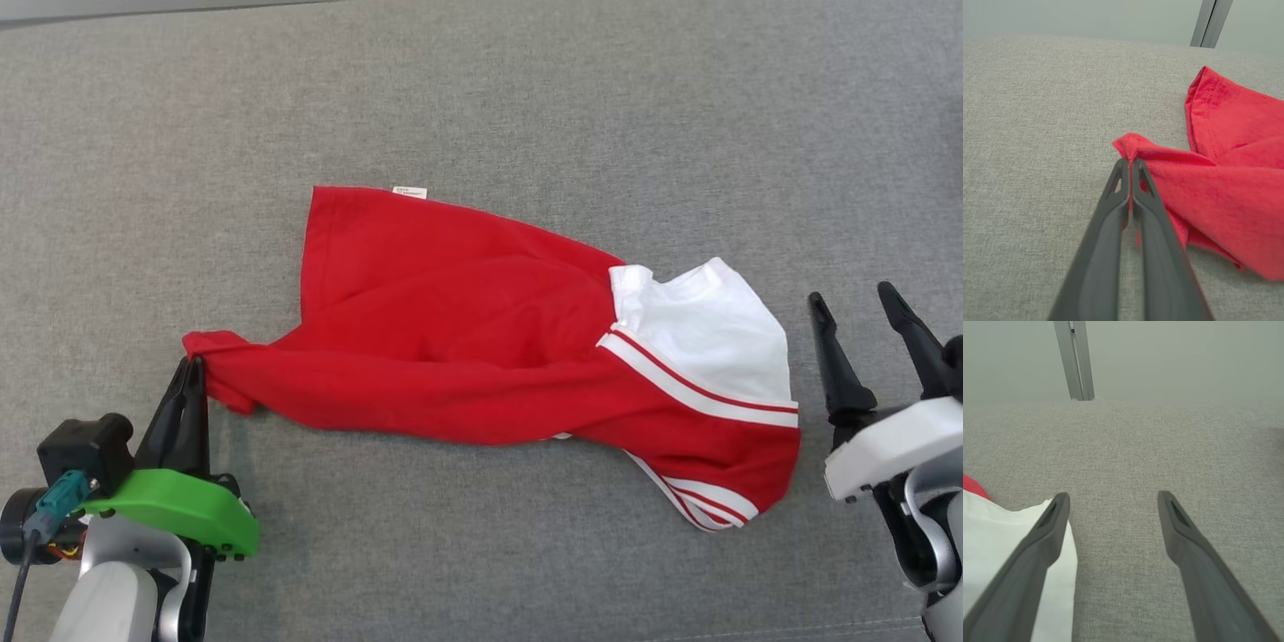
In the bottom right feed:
Operator: Between the metal post at pixel column 1072, row 361 and pixel column 969, row 505, what's the distance?
Robot: 54.7 centimetres
Operator: pixel column 969, row 505 further from lens than the metal post at pixel column 1072, row 361
True or false?
Robot: false
Operator: how far away is pixel column 1221, row 462 from the camera in this shot
Robot: 22.3 centimetres
Operator: From where the camera is, is pixel column 1224, row 600 the more distant one compared to pixel column 1000, row 431? True or false?
Robot: false
Operator: Looking at this photo, what's the depth of pixel column 1245, row 606?
Robot: 6.3 centimetres
Operator: How far does the camera sit from pixel column 1120, row 565?
Robot: 15.2 centimetres
